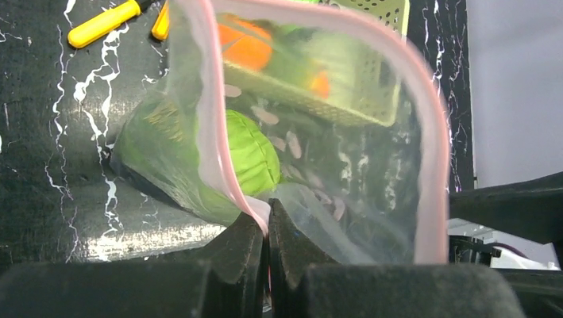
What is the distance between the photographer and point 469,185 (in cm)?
75.4

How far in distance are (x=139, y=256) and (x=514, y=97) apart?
789 mm

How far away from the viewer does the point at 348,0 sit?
0.540 meters

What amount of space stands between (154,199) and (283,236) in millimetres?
330

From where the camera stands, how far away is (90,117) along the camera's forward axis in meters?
0.359

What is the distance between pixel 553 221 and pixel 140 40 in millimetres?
404

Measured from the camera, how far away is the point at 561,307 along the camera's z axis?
150 millimetres

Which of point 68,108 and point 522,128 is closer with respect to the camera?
point 68,108

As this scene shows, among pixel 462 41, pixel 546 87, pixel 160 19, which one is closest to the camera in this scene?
pixel 160 19

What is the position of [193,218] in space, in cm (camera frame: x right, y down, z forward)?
(-10.8, 7.3, 41.7)

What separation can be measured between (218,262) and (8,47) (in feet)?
1.223

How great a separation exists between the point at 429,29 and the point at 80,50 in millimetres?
620

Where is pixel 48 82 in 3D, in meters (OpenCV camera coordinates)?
(-0.236, -0.078, 0.339)

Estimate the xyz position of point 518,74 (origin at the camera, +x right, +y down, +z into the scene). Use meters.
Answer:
(0.499, -0.177, 0.734)

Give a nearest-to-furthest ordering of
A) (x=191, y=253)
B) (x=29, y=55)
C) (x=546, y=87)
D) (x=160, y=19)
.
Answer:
(x=29, y=55), (x=160, y=19), (x=191, y=253), (x=546, y=87)

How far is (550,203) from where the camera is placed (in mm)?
166

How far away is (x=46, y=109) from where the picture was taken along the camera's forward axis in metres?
0.337

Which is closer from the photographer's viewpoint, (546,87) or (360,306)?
(360,306)

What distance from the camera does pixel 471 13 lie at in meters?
0.782

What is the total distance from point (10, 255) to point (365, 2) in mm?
564

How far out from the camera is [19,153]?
323 millimetres

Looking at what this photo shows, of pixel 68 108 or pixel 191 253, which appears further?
pixel 191 253

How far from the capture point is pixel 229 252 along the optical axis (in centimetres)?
8.5
